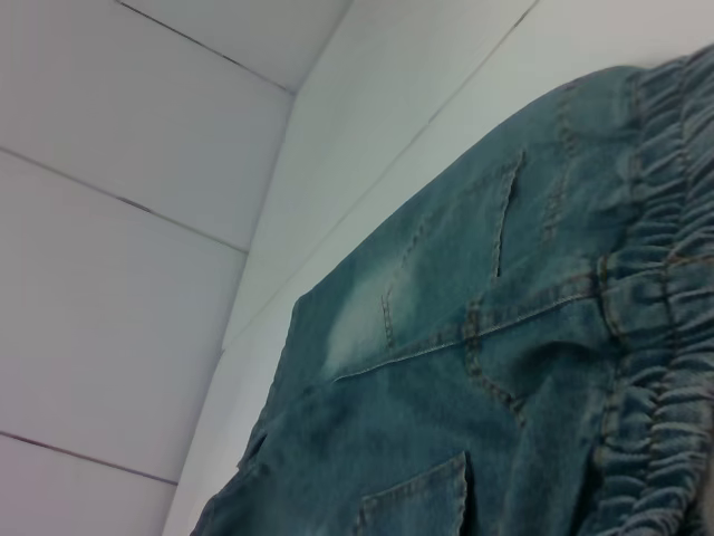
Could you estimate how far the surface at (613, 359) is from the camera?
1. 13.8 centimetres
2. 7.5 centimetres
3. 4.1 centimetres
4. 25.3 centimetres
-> 4
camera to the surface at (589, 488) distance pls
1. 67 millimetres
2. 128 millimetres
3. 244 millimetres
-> 3
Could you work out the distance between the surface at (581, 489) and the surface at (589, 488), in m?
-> 0.003 metres
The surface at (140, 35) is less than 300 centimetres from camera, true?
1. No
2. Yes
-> 2
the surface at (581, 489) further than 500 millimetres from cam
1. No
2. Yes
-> 1
